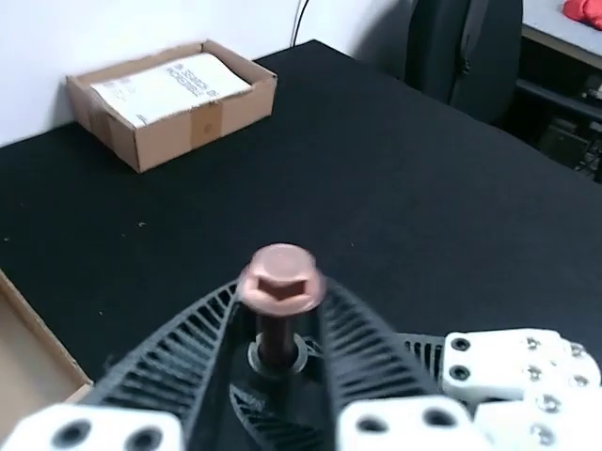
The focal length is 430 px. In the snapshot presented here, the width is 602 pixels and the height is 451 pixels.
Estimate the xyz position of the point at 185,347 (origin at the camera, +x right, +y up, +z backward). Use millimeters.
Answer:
(-23, -27, -91)

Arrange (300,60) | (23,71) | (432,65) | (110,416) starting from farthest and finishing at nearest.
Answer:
(432,65)
(300,60)
(23,71)
(110,416)

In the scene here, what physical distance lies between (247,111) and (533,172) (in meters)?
0.322

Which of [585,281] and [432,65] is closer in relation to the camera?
[585,281]

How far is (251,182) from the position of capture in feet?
1.352

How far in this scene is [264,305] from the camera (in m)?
0.096

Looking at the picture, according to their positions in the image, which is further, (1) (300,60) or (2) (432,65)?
(2) (432,65)

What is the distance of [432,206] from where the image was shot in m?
0.419

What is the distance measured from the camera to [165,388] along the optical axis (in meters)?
0.080

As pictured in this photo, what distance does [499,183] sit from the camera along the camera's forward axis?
45.4 centimetres

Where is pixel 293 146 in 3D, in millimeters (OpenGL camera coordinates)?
(2, 78, -459)

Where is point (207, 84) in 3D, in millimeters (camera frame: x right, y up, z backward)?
(-85, 136, -432)

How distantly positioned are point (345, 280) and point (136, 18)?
1.054 feet

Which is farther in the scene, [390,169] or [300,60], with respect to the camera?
[300,60]

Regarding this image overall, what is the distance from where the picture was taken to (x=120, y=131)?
36.5 centimetres

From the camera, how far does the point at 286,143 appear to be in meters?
0.462

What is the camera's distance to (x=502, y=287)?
35.7 cm

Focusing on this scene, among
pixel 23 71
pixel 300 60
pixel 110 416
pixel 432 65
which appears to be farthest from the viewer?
pixel 432 65

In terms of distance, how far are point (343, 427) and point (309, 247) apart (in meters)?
0.297

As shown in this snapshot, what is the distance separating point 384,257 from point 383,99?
0.876 ft

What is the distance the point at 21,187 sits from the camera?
14.17 inches

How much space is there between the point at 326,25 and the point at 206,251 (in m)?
0.494

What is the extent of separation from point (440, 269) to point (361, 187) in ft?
0.369
